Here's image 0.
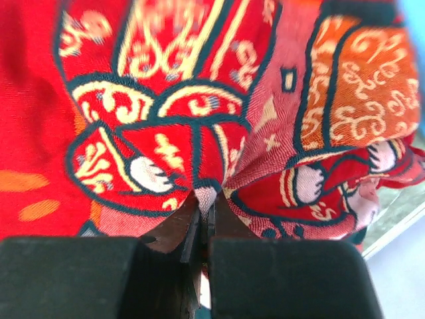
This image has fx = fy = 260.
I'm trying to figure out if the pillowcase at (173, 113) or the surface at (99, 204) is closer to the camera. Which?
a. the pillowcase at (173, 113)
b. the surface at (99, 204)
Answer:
a. the pillowcase at (173, 113)
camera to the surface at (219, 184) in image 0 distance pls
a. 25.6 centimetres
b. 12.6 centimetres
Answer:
b. 12.6 centimetres
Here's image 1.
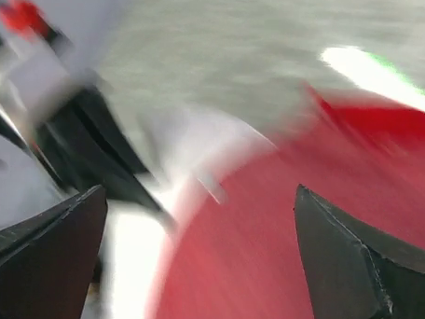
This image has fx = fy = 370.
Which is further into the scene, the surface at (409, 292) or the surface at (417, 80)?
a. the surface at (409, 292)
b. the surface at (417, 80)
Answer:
b. the surface at (417, 80)
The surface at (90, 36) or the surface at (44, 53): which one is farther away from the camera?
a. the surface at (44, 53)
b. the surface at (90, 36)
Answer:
b. the surface at (90, 36)
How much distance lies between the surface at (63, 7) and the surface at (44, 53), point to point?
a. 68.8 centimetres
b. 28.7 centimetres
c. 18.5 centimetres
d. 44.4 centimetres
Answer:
d. 44.4 centimetres
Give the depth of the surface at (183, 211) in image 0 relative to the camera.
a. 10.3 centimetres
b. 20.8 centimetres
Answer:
a. 10.3 centimetres
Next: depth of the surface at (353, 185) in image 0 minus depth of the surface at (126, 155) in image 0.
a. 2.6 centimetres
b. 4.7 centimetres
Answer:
a. 2.6 centimetres
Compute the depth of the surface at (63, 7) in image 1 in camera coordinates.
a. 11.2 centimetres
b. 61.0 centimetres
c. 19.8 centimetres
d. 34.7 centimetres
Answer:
b. 61.0 centimetres
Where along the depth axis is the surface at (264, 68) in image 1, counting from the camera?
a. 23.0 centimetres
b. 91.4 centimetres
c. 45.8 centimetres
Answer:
c. 45.8 centimetres
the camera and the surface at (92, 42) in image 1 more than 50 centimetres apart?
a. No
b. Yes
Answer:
b. Yes
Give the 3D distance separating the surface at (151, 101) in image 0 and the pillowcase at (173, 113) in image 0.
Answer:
1.4 centimetres
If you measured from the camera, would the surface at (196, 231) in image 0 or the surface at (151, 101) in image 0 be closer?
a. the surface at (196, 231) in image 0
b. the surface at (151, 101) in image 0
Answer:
a. the surface at (196, 231) in image 0
